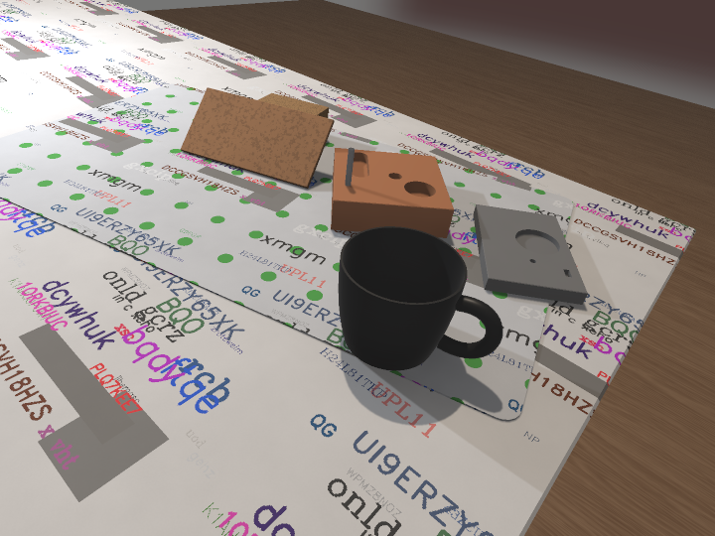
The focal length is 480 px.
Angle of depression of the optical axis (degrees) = 38
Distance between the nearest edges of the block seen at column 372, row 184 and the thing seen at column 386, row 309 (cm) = 8.8
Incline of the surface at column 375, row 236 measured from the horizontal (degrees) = 89
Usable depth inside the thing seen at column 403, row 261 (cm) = 6.1
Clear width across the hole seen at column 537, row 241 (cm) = 3.9
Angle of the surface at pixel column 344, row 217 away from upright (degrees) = 0
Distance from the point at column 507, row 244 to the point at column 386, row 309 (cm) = 19.2
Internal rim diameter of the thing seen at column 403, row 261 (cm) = 7.4
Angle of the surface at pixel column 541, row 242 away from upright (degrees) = 88
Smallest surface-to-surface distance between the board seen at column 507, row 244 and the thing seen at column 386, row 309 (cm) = 6.3
